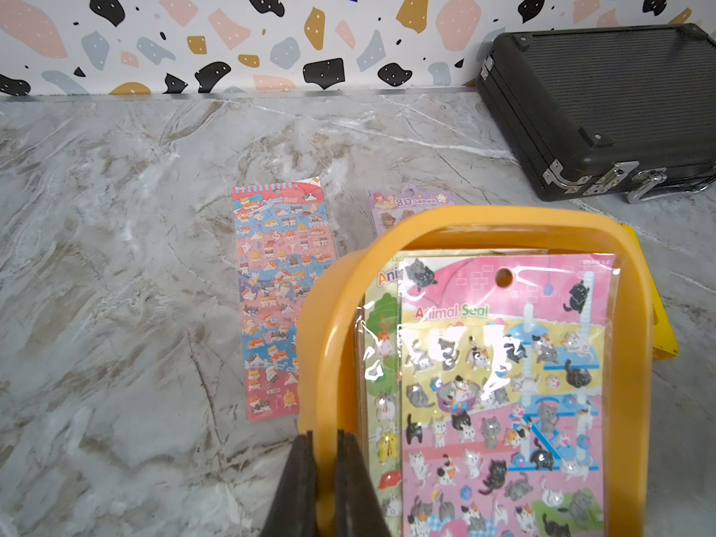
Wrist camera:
[INFO] Euclidean distance the purple sheet at [408, 204] to the spot at pixel [445, 66]: 24.0 cm
[INFO] nearer the camera, the purple sheet at [408, 204] or the pink cat sheet at [502, 396]: the pink cat sheet
[INFO] depth difference (the spot at pixel [569, 39] farther than the red-and-blue sheet at [278, 298]): 14.3 cm
[INFO] the spot at pixel [357, 201] depth from viewpoint: 32.2 cm
[INFO] the spot at pixel [286, 254] z distance from camera: 28.1 cm
[INFO] the spot at pixel [197, 150] depth (from camera): 32.3 cm
